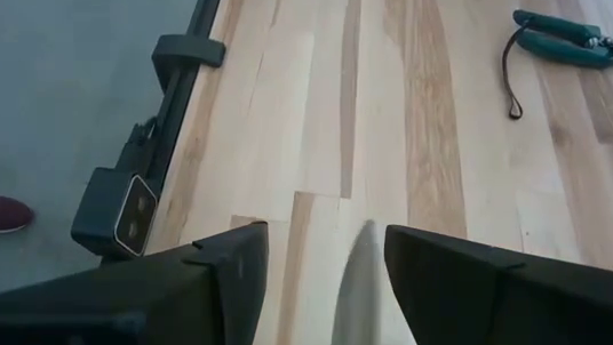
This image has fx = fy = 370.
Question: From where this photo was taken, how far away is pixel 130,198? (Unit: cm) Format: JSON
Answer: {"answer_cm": 22}

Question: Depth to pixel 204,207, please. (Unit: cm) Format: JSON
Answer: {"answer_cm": 27}

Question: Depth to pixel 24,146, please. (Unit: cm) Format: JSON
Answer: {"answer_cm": 111}

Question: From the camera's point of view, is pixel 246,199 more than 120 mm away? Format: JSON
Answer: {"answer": true}

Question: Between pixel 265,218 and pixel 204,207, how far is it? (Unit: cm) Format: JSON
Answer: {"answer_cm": 5}

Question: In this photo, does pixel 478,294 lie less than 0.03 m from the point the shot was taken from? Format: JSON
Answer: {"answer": false}

